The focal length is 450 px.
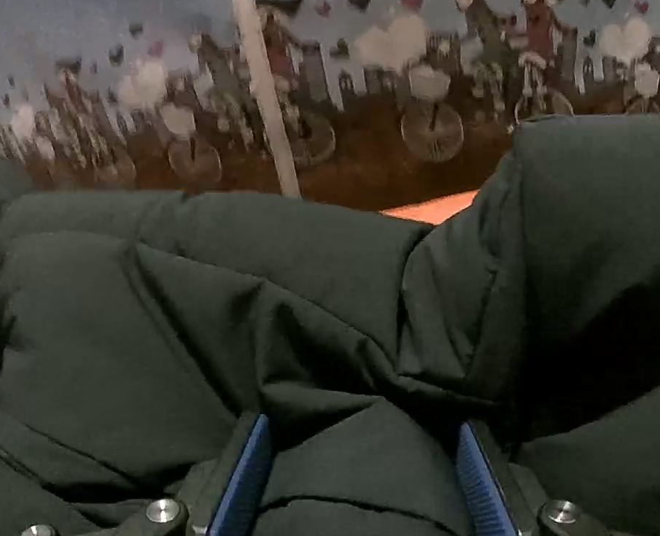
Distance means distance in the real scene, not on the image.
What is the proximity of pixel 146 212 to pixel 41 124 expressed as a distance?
31.33 inches

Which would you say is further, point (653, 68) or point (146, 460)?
point (653, 68)

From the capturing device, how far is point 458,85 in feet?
1.857

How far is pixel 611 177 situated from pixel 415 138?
1.846ft

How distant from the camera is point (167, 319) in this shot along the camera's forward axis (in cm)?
12.9

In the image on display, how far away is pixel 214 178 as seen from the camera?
2.282 feet

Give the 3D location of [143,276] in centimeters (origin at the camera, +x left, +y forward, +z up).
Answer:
(6.0, 13.4, -0.2)

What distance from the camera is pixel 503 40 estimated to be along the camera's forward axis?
1.702 ft

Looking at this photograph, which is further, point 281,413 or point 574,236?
point 281,413

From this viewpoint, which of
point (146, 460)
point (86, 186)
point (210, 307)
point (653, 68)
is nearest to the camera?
point (146, 460)

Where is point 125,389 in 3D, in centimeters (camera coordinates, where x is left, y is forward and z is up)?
(5.9, 11.5, -3.3)

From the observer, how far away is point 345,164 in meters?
0.662

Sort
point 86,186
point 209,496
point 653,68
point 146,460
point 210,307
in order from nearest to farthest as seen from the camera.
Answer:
point 209,496 < point 146,460 < point 210,307 < point 653,68 < point 86,186

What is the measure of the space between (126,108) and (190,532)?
722mm

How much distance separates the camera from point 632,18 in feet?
1.557

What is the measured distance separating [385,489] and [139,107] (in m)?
0.709

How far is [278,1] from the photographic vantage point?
20.33 inches

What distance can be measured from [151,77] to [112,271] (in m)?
0.590

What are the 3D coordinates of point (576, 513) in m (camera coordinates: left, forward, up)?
(-0.044, 0.063, -0.043)

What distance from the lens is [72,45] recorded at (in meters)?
0.590

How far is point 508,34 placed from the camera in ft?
1.682

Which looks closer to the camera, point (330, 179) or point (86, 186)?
point (330, 179)
